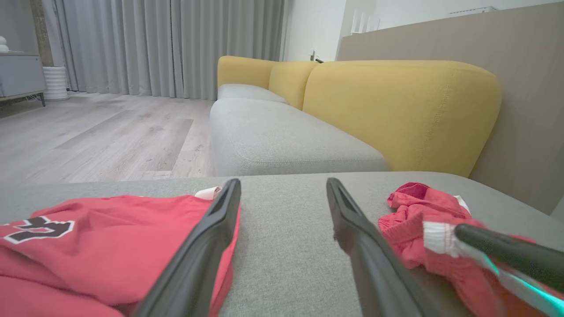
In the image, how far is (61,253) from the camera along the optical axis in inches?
5.84

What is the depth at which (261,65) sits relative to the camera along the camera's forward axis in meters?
2.598

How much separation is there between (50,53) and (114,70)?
77.2cm

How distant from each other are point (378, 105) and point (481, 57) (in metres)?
0.418

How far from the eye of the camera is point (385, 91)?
33.47 inches

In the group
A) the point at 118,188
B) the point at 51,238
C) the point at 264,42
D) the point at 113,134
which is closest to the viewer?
the point at 51,238

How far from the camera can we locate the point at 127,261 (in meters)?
0.166

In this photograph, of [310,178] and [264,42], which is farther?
[264,42]

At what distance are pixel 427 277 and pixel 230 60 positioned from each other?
288.0 cm

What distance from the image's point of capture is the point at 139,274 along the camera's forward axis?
6.19 inches

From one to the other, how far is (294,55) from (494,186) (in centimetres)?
257.2

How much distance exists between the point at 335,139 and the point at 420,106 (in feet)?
0.962

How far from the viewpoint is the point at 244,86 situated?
236.1cm

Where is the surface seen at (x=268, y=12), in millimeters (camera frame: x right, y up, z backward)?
(-197, 2298, -3111)

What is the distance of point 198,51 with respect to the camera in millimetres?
3080

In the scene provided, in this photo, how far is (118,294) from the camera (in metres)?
0.138

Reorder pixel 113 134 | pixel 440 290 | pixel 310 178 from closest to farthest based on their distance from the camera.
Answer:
pixel 440 290 < pixel 310 178 < pixel 113 134

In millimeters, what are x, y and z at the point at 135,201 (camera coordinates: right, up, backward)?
(-191, -44, -276)

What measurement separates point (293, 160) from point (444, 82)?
0.529 metres

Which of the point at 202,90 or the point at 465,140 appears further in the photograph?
the point at 202,90

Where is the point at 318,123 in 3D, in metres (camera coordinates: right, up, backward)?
(0.173, 0.216, -1.024)

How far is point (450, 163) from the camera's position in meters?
0.740

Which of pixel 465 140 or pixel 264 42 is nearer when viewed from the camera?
pixel 465 140
